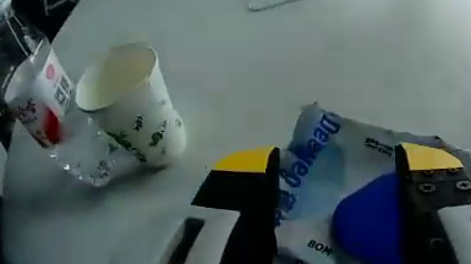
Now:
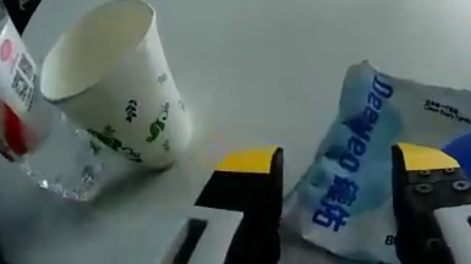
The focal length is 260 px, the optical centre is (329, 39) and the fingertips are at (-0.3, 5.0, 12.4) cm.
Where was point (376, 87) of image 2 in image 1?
[324, 124]
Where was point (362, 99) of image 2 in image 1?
[309, 133]
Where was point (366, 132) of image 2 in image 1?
[310, 159]
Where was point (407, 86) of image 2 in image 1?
[353, 124]
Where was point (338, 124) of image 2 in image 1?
[287, 149]
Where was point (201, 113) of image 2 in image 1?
[195, 129]
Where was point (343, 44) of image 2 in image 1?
[327, 82]
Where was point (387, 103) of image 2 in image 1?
[332, 137]
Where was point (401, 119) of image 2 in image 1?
[343, 151]
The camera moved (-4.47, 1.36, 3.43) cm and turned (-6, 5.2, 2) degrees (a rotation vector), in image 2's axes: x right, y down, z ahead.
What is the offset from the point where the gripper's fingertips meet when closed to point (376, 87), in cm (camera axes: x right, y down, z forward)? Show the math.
In image 1: (324, 124)
Lens distortion: small
Without the rotation = (324, 124) rotated by (6, -5.2, -2) degrees = (303, 96)
Shift in x = 303 - 376 = -73 px
Pixels from centre = 303 - 329 = -26 px
Depth = (focal length * move right - pixels from centre * move ahead) / shift = (260 * (-4.47) - (-26) * 3.43) / (-73) = (-1162.2 - (-89.18)) / (-73) = -1073.02 / (-73) = 14.7 cm
Right of the camera = (x - centre x) * depth / focal length = (376 - 329) * 14.7 / 260 = 2.7 cm
Down from the camera = (y - centre y) * depth / focal length = (87 - 39) * 14.7 / 260 = 2.7 cm
From the fingertips = (right, down, depth) - fingertips = (2.7, 2.7, 14.7) - (-0.3, 5.0, 12.4) = (3.0, -2.3, 2.3) cm
Would closing now pinch that exact spot? no
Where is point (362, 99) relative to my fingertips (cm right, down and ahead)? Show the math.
In image 1: (309, 133)
Lens distortion: small
Without the rotation = (309, 133) rotated by (6, -5.2, -2) degrees = (289, 105)
Shift in x = 289 - 362 = -73 px
Pixels from centre = 289 - 329 = -40 px
Depth = (focal length * move right - pixels from centre * move ahead) / shift = (260 * (-4.47) - (-40) * 3.43) / (-73) = (-1162.2 - (-137.2)) / (-73) = -1025 / (-73) = 14.0 cm
Right of the camera = (x - centre x) * depth / focal length = (362 - 329) * 14.0 / 260 = 1.8 cm
Down from the camera = (y - centre y) * depth / focal length = (99 - 39) * 14.0 / 260 = 3.2 cm
From the fingertips = (right, down, depth) - fingertips = (1.8, 3.2, 14.0) - (-0.3, 5.0, 12.4) = (2.1, -1.8, 1.6) cm
Would closing now pinch that exact spot? no
